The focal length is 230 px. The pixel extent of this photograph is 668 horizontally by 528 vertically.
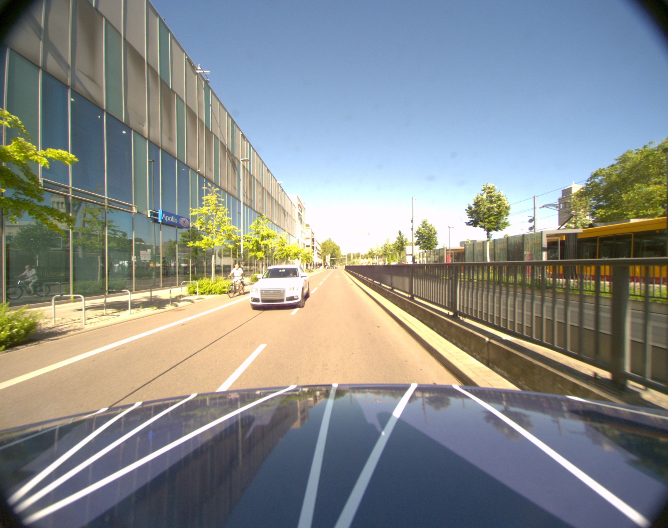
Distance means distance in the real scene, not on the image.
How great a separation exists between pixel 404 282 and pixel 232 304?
786cm

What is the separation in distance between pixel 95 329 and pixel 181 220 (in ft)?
37.7

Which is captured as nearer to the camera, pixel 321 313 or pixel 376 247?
pixel 321 313

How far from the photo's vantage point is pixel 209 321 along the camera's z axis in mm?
7513

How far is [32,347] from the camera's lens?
5318 millimetres

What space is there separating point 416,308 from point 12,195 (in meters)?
9.93

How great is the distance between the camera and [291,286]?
27.3 feet

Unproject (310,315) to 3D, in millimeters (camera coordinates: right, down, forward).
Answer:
(-837, 1640, 7858)

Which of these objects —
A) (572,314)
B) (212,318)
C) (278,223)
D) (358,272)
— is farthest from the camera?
(278,223)

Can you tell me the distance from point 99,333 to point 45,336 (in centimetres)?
113

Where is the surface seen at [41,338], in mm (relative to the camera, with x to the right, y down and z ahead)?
(-7481, 1816, 5966)

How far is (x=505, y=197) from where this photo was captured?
44.4 ft

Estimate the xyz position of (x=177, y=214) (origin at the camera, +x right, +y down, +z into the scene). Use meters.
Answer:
(-11.08, -3.66, 16.46)

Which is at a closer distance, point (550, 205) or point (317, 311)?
point (317, 311)

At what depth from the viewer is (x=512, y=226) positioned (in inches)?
526

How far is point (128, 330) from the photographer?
6.73m

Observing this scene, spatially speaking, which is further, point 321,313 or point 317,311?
point 317,311

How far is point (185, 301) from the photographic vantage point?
11838 mm

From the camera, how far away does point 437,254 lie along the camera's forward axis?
80.0 ft

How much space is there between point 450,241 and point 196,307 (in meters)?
20.8

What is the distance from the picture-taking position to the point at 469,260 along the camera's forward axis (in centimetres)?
1835

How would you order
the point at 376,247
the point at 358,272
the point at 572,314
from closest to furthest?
the point at 572,314 < the point at 358,272 < the point at 376,247

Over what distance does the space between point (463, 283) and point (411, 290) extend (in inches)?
110
